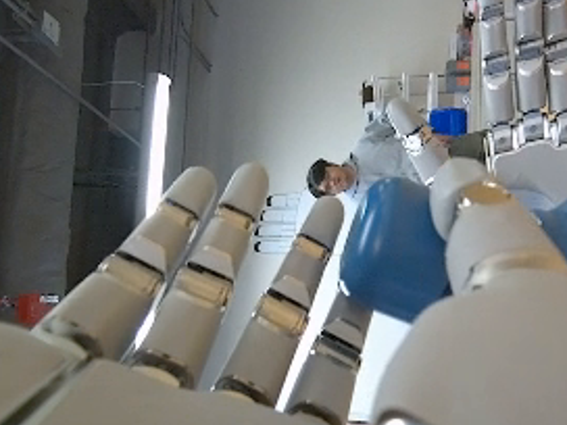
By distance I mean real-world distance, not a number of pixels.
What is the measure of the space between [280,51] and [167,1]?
3.337ft

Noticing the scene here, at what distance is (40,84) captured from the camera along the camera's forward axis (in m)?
2.958

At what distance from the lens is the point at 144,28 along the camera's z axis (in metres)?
4.331

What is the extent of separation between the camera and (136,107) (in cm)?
424.2

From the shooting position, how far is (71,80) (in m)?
2.982

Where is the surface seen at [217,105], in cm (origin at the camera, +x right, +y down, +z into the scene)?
(-57.9, -86.9, 442.4)

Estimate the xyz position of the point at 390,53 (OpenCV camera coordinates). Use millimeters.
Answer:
(937, -1232, 4133)

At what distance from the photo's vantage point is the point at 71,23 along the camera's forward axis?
3027mm

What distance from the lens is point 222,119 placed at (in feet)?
14.437

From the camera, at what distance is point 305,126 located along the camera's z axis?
13.818 ft

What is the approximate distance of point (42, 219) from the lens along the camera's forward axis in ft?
9.453

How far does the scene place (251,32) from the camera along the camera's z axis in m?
4.407

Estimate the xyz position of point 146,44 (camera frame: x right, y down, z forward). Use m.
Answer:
(-1.161, -1.302, 4.315)
